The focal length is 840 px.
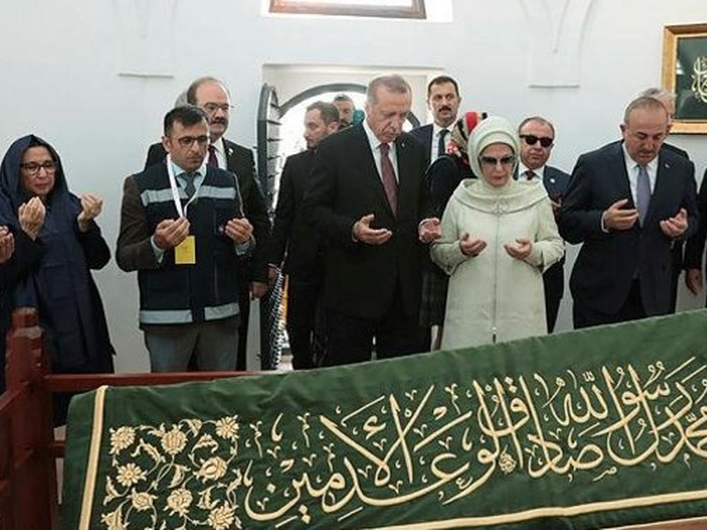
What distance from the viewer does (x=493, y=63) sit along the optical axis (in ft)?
17.3

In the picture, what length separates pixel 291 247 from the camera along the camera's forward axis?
404cm

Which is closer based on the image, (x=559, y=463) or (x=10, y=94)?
(x=559, y=463)

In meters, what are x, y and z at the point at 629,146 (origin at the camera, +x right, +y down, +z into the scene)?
(1.15, -0.50, 3.47)

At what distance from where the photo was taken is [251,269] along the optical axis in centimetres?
392

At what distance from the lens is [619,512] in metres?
1.60

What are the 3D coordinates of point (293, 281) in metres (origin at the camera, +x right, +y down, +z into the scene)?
(-0.29, 0.08, 4.07)

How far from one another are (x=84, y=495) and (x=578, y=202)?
8.29 ft

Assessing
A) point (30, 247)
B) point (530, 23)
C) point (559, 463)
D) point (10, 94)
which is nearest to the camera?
point (559, 463)

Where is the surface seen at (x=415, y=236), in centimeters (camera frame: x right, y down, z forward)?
(25, -11, 331)

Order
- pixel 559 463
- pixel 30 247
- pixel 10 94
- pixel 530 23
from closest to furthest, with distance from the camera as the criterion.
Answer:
pixel 559 463 → pixel 30 247 → pixel 10 94 → pixel 530 23

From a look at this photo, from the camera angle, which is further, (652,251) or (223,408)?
(652,251)

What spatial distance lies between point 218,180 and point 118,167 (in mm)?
1596

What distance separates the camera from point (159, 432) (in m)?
1.77

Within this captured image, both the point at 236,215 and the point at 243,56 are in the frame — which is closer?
the point at 236,215

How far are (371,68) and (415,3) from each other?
0.61 meters

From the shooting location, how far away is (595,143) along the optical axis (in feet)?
17.1

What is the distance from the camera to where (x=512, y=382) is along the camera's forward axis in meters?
1.86

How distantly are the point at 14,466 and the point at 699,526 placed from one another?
1.45m

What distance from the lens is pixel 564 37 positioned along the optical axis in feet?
17.0

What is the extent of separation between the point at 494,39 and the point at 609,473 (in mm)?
4064

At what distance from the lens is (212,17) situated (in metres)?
4.92

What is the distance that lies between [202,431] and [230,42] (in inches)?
143
